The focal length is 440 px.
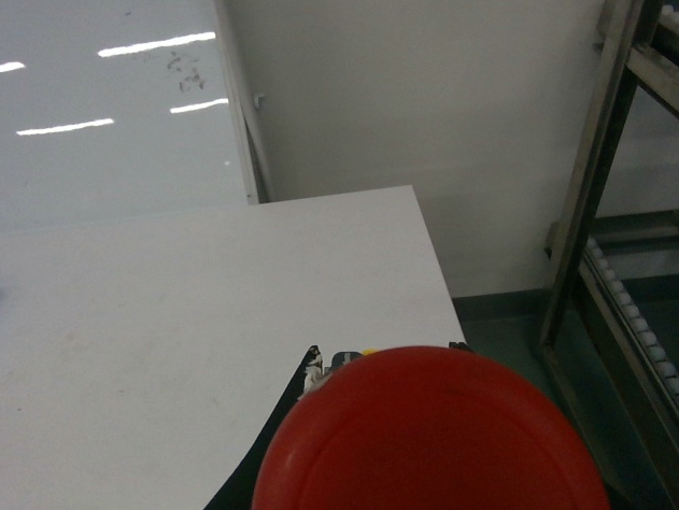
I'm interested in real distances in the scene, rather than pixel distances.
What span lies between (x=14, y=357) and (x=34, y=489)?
0.603 feet

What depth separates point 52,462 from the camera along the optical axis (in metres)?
0.39

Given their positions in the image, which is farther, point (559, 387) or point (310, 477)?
point (559, 387)

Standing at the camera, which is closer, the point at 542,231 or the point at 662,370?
the point at 662,370

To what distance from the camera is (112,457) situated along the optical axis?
1.260 feet

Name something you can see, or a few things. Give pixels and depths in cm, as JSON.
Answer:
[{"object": "red button", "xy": [430, 437], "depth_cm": 6.8}]

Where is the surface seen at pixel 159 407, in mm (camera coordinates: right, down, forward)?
(-173, 147, 419)

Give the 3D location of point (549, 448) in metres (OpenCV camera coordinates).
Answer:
(0.033, 0.030, 0.067)

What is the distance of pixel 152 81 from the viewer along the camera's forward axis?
0.65m

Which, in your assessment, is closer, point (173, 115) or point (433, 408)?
point (433, 408)

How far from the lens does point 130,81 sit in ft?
2.11

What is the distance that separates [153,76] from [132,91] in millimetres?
39

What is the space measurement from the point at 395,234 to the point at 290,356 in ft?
0.76

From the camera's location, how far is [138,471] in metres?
0.37

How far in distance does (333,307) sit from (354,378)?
0.42m

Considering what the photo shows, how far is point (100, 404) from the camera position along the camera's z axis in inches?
16.94

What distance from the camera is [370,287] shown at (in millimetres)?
511

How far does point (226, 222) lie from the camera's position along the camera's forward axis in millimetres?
657
